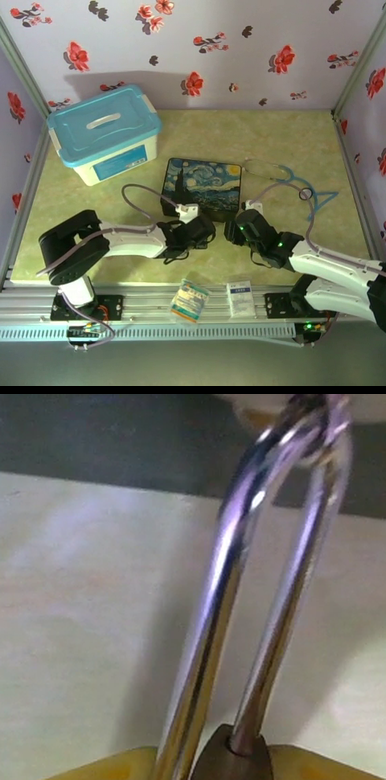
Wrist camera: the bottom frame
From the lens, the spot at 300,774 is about 8 centimetres away.
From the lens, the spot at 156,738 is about 10 centimetres away.
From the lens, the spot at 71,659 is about 10 centimetres away.
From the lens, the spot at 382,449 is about 8 centimetres away.
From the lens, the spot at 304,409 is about 6 centimetres away.
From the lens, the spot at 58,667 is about 10 centimetres away.
